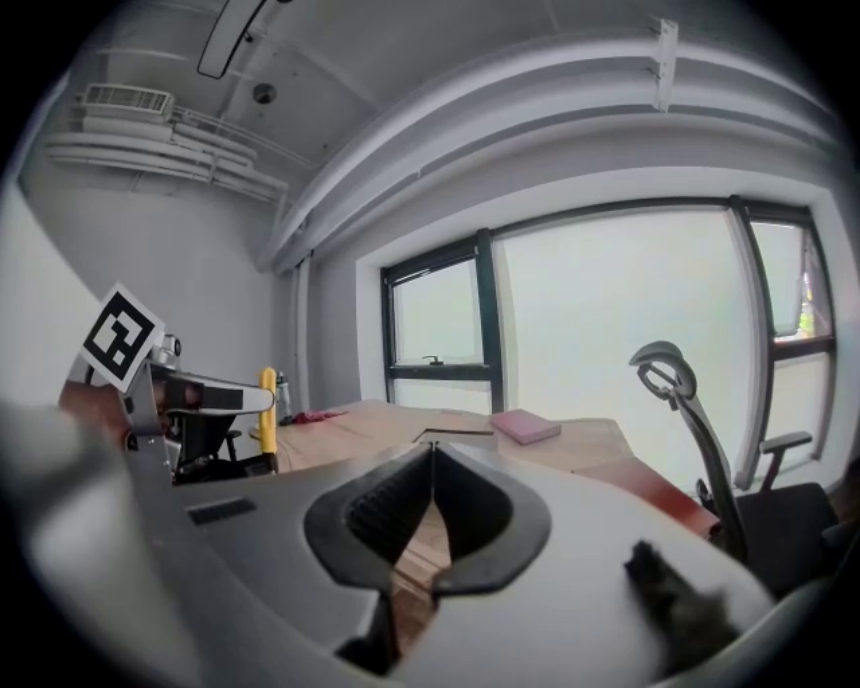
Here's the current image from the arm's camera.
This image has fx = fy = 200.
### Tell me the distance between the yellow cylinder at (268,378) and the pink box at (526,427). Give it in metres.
0.697 metres

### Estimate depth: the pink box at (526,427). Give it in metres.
0.615 metres

